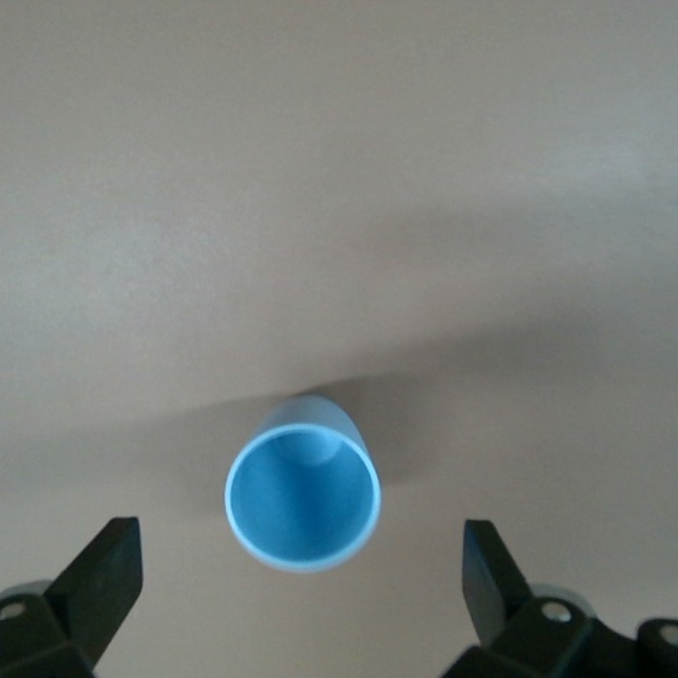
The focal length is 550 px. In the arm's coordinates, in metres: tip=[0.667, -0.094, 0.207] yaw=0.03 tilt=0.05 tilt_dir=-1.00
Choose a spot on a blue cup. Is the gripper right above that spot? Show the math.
Blue cup: at (302, 495)
Going straight down, the gripper lands at: (313, 405)
Error right in the picture ≈ -0.008 m
Error up in the picture ≈ -0.053 m
Picture right, in the arm's axes = (cos(yaw), sin(yaw)) = (cos(0.03), sin(0.03)) = (1.000, 0.030)
Picture up, in the arm's axes = (-sin(yaw), cos(yaw)) = (-0.030, 1.000)
Move = error right × picture right + error up × picture up = -0.008 × (1.000, 0.030) + (-0.053) × (-0.030, 1.000) = (-0.006, -0.053) m
Target = tip + move = (0.667, -0.094) + (-0.006, -0.053) = (0.661, -0.147) m
Distance to move = √((-0.006)² + (-0.053)²) = 0.053 m
Lined up (within 0.02 m)? 0.053 ≥ 0.02, so no
